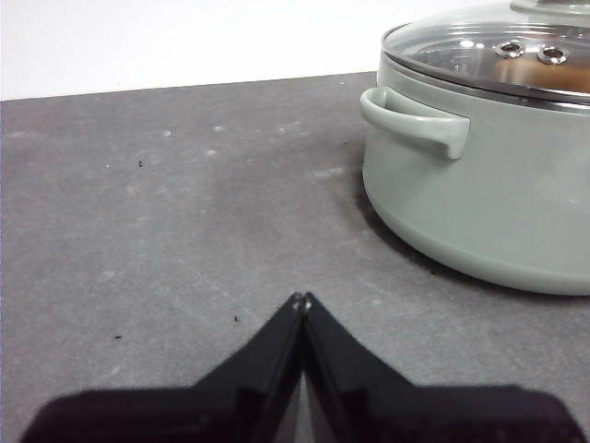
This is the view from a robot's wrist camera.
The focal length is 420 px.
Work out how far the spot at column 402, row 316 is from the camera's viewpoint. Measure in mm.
Estimated at 278mm.
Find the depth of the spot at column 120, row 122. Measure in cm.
56.1cm.
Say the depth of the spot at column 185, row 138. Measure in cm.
About 51.8cm from the camera.
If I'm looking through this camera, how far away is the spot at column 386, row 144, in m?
It's 0.288m away.
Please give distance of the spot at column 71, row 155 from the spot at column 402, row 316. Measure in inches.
They're about 16.0in apart.
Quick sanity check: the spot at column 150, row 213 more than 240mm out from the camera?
Yes.
